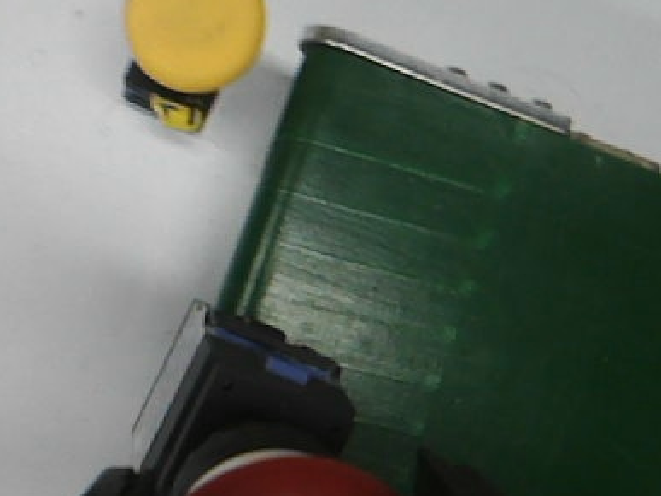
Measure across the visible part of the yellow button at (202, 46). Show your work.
Real size ≈ 3.5 cm
Edges: (128, 46), (262, 46)
Size in pixels = 262 - 128 = 134 px
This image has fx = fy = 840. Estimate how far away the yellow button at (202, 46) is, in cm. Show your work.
Distance = focal length × real size / size in pixels = 840 × 3.5 / 134 = 21.9 cm
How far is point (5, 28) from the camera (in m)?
0.287
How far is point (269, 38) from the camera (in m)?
0.299
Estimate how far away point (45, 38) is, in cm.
28.9
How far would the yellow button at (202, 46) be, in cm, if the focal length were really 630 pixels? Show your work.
Distance = focal length × real size / size in pixels = 630 × 3.5 / 134 = 16.5 cm
